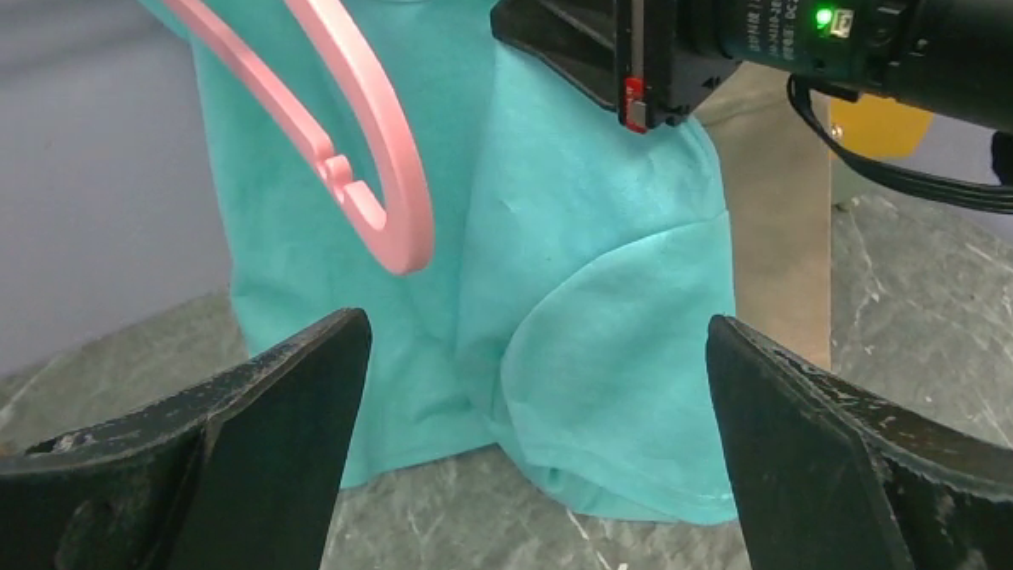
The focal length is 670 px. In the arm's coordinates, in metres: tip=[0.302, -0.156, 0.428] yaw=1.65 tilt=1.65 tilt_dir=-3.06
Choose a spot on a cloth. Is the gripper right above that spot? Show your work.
Cloth: at (562, 259)
Where the gripper would land: below the picture
Offset right in the picture ≈ 0.008 m
Offset up in the picture ≈ 0.112 m
Picture right, in the arm's axes = (cos(yaw), sin(yaw)) = (cos(1.65), sin(1.65)) = (-0.079, 0.997)
Picture up, in the arm's axes = (-sin(yaw), cos(yaw)) = (-0.997, -0.079)
Move = offset right * picture right + offset up * picture up = 0.008 * (-0.079, 0.997) + 0.112 * (-0.997, -0.079) = (-0.112, -0.001) m
Goal = tip + move = (0.302, -0.156) + (-0.112, -0.001) = (0.190, -0.157) m
Length of the move = sqrt((-0.112)^2 + (-0.001)^2) = 0.112 m
Lined up (within 0.02 m)? 0.112 >= 0.02, so no
